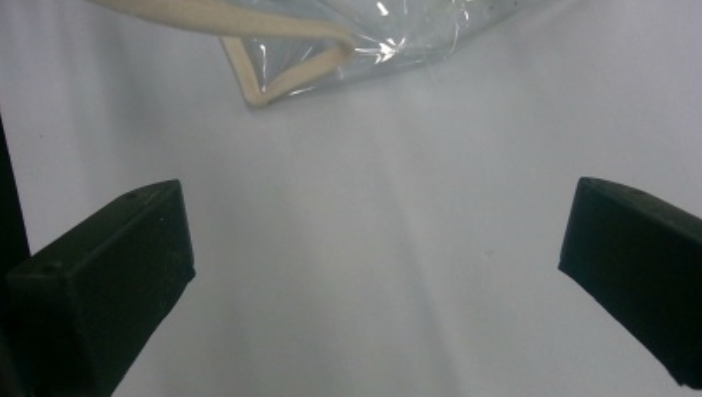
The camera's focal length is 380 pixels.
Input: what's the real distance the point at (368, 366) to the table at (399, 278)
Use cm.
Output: 5.0 cm
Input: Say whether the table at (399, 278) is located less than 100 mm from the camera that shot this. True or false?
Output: false
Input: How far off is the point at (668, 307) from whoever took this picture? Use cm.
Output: 6.7 cm
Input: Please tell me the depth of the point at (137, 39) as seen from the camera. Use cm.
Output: 24.0 cm
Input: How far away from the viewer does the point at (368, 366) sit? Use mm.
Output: 201 mm
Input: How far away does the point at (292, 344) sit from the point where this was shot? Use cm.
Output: 20.4 cm
